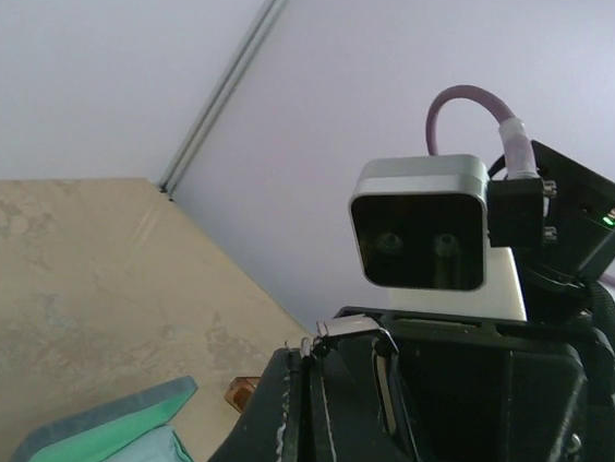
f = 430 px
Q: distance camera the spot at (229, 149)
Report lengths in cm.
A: 89.5 centimetres.
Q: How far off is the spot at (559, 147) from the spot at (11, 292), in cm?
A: 79.3 centimetres.
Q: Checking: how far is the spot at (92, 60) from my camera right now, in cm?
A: 59.7 centimetres.
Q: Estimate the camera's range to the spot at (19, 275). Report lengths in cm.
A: 50.4 centimetres.
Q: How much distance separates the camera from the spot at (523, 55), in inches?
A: 26.7 inches.
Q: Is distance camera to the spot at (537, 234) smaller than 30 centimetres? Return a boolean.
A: True
